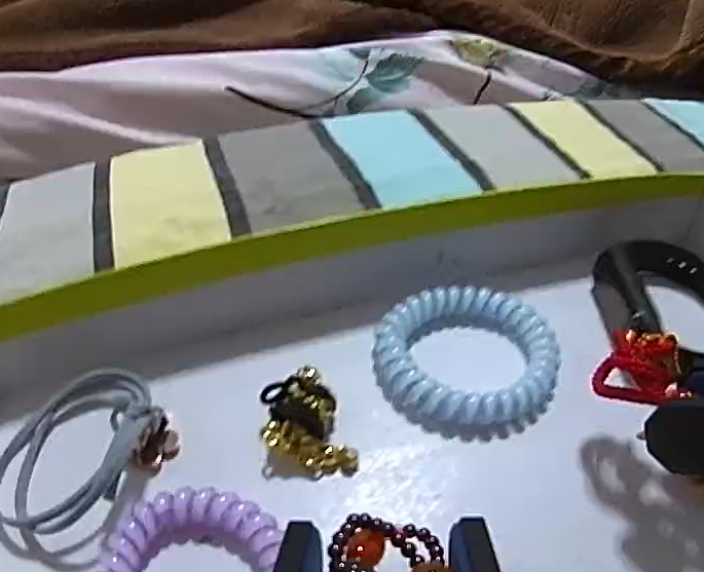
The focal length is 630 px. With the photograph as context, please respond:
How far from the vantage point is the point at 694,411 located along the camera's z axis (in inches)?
4.84

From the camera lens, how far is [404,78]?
460 millimetres

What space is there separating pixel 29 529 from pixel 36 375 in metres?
0.05

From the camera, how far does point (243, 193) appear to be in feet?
0.81

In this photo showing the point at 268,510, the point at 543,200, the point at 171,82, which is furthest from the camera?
the point at 171,82

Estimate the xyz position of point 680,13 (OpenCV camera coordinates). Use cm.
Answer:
(29.3, -26.1, 48.6)

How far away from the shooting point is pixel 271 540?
5.41 inches

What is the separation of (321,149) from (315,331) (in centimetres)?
11.2

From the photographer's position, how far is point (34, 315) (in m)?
0.17

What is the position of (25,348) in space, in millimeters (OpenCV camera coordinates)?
(-97, 16, 169)

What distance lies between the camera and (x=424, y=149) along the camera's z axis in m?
0.28

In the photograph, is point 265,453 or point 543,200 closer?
point 265,453

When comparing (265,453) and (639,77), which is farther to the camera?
(639,77)

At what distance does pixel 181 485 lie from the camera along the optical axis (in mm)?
154

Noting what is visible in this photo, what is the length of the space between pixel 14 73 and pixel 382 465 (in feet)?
1.62

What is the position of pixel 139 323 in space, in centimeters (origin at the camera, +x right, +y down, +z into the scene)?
(-6.3, 1.0, 17.9)

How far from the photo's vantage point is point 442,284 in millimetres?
210

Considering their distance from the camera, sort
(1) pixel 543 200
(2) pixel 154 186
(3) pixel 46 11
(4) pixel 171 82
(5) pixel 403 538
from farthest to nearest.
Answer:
(3) pixel 46 11 > (4) pixel 171 82 > (2) pixel 154 186 > (1) pixel 543 200 > (5) pixel 403 538

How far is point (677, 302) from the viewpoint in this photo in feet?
0.69

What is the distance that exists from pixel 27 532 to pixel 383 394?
0.11 m

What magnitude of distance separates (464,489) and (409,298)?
0.210 feet

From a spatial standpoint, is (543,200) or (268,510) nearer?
(268,510)

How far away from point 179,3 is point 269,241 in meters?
0.51
